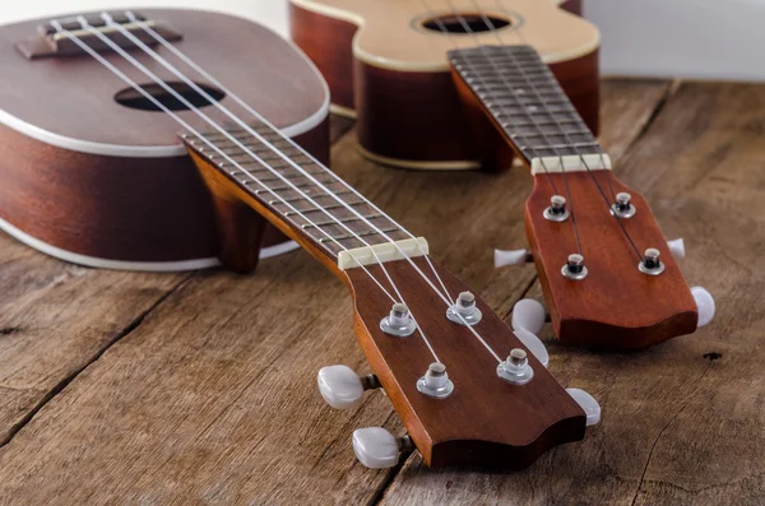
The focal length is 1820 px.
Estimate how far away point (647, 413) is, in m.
0.707
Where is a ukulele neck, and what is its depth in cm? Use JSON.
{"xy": [298, 196], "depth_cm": 77.6}
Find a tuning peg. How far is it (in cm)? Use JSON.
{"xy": [344, 386], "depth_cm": 66.0}
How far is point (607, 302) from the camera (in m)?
0.727
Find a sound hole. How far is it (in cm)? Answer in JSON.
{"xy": [167, 97], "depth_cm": 90.1}
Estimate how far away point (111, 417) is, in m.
0.719
